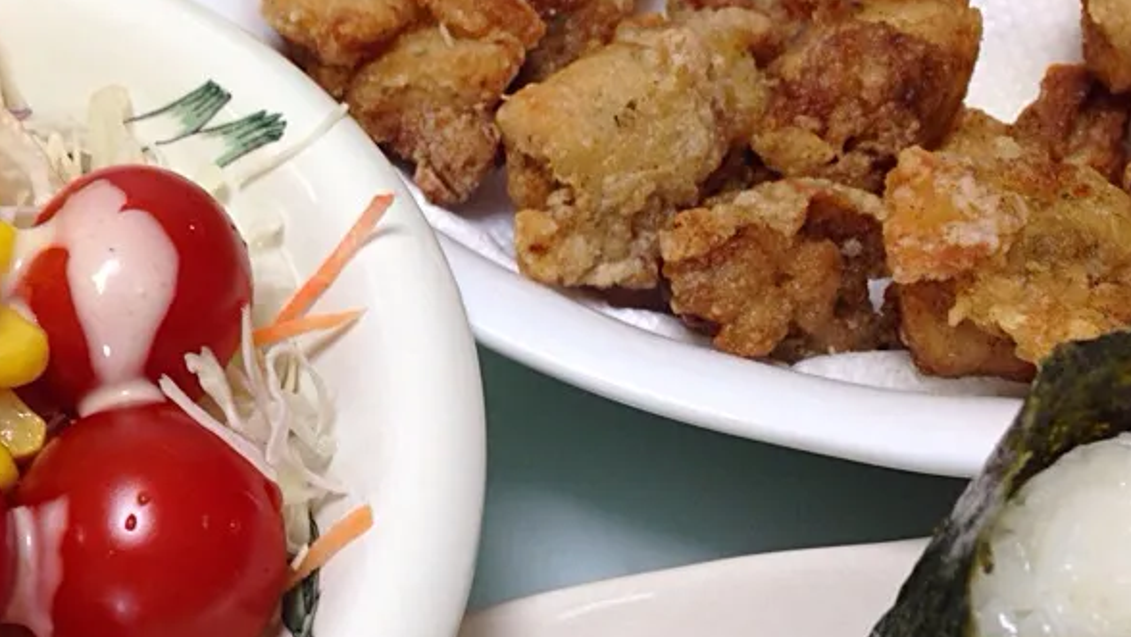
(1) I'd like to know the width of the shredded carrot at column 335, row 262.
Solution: About 2 mm
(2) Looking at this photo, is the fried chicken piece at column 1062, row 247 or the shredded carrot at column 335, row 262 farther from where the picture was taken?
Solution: The fried chicken piece
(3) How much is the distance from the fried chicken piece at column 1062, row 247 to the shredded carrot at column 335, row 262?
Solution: About 106 mm
